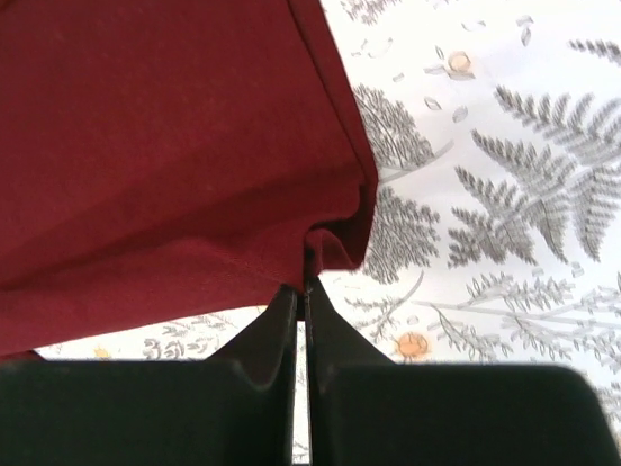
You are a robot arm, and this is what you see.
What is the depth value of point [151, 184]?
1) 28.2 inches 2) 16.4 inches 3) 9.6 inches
3) 9.6 inches
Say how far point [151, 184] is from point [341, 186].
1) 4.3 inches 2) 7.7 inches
1) 4.3 inches
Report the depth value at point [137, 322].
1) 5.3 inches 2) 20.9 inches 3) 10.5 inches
3) 10.5 inches
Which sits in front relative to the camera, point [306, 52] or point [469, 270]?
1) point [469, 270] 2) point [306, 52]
2) point [306, 52]
